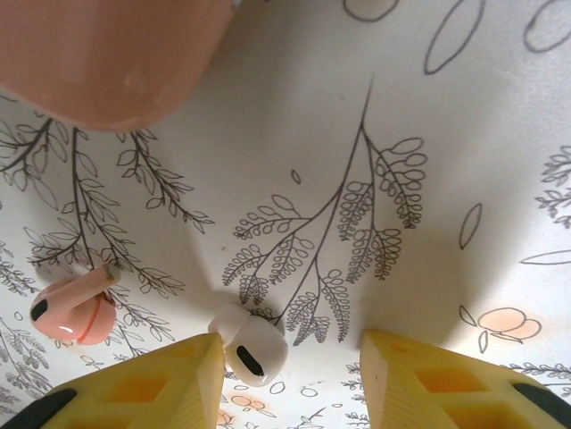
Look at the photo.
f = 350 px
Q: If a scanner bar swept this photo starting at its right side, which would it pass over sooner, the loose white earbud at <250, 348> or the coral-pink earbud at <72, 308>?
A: the loose white earbud
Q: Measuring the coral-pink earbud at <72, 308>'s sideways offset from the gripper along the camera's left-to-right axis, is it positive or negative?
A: negative
